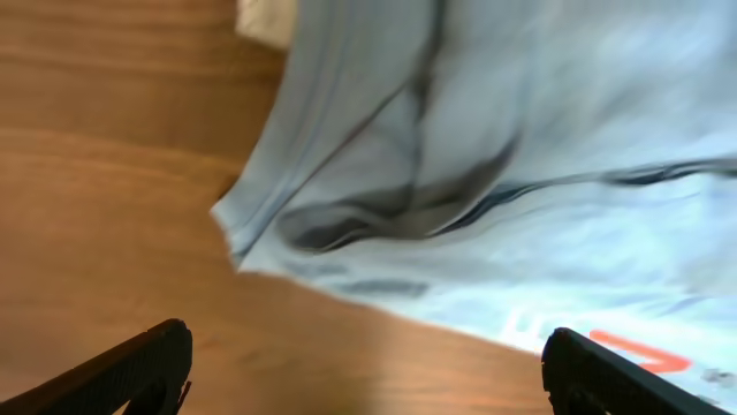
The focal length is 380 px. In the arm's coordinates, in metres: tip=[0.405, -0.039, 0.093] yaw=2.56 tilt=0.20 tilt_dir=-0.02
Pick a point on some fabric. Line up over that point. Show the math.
Fabric: at (487, 183)
Spot straight below the gripper: (402, 172)
Offset right in the picture: about 0.038 m
Offset up in the picture: about 0.001 m
Picture right, in the arm's axes = (cos(yaw), sin(yaw)) = (cos(2.56), sin(2.56)) = (-0.836, 0.549)
Picture up, in the arm's axes = (-sin(yaw), cos(yaw)) = (-0.549, -0.836)
Move = offset right * picture right + offset up * picture up = 0.038 * (-0.836, 0.549) + 0.001 * (-0.549, -0.836) = (-0.032, 0.020) m
New position = tip + move = (0.405, -0.039) + (-0.032, 0.020) = (0.373, -0.019) m
Distance to move = sqrt((-0.032)^2 + 0.020^2) = 0.038 m
Lined up already (within 0.02 m)? 0.038 >= 0.02, so no
